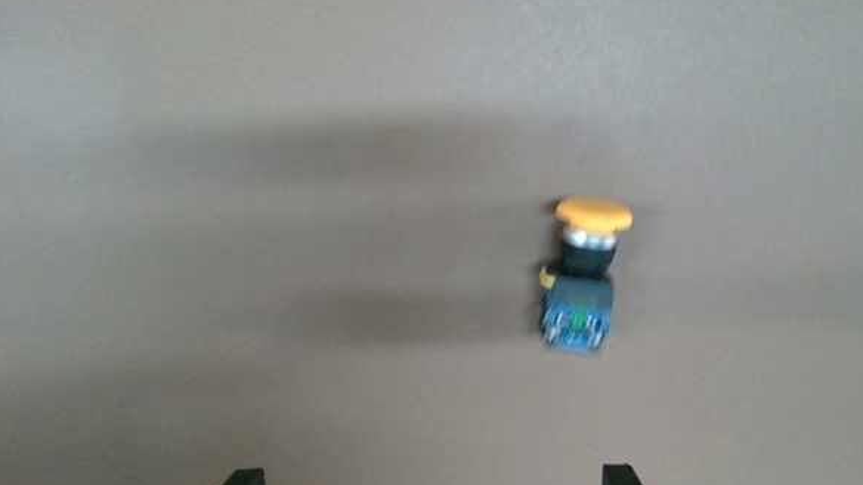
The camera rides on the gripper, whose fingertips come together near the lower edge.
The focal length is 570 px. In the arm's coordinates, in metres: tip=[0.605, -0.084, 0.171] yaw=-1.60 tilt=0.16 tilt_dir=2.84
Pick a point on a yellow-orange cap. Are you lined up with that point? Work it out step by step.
Yellow-orange cap: pixel (594, 215)
Spot straight below the gripper: (462, 292)
Gap right in the image ≈ 0.071 m
Gap up in the image ≈ 0.048 m
Image right, in the arm's axes = (cos(yaw), sin(yaw)) = (cos(-1.60), sin(-1.60)) = (-0.029, -1.000)
Image up, in the arm's axes = (-sin(yaw), cos(yaw)) = (1.000, -0.029)
Move = gap right × image right + gap up × image up = 0.071 × (-0.029, -1.000) + 0.048 × (1.000, -0.029) = (0.046, -0.072) m
Target = tip + move = (0.605, -0.084) + (0.046, -0.072) = (0.651, -0.156) m
Length of the move = √(0.046² + (-0.072)²) = 0.085 m
Lined up (within 0.02 m)? 0.085 ≥ 0.02, so no
